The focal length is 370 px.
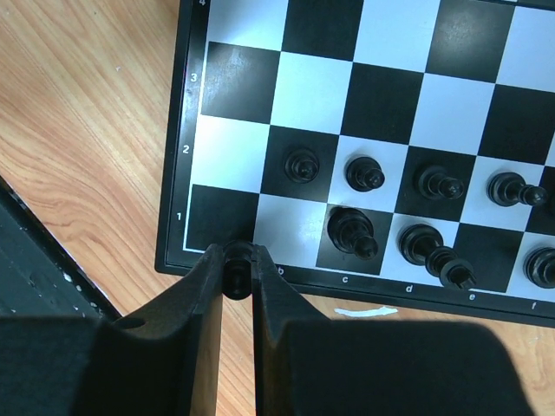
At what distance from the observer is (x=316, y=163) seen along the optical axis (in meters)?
0.17

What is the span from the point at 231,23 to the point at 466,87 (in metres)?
0.10

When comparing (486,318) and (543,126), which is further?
(486,318)

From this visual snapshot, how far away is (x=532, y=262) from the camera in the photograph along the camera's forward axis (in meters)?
0.18

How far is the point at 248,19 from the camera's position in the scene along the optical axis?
156 millimetres

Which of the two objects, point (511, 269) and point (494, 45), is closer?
point (494, 45)

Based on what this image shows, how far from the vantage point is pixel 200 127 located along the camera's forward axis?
0.540ft

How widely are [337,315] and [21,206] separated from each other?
178mm

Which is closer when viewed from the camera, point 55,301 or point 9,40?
point 9,40

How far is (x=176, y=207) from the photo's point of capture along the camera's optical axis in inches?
6.75

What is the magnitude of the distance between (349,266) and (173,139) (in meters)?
0.10

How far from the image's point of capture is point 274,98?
163mm

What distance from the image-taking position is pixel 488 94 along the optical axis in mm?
167

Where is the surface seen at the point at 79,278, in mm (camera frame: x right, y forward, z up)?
(-107, 194, -38)

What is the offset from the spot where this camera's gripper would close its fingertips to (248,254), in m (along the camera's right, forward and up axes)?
(0.003, 0.008, -0.001)

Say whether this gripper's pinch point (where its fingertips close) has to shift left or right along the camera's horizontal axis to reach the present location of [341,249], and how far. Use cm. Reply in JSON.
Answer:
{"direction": "right", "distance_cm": 4.4}

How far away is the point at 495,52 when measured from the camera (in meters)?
0.16

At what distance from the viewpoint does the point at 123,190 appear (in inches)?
7.25

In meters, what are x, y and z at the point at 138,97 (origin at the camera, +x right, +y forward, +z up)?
(-0.067, 0.176, 0.053)

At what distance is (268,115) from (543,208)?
0.438 feet

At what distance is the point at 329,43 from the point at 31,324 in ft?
0.52

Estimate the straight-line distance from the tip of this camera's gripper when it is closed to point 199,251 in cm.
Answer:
3.6

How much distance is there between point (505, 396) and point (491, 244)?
0.17m

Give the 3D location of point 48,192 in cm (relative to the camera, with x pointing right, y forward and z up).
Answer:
(-11.7, 18.3, 0.8)

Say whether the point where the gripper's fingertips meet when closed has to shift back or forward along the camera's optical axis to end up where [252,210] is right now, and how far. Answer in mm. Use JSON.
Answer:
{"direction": "forward", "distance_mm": 24}
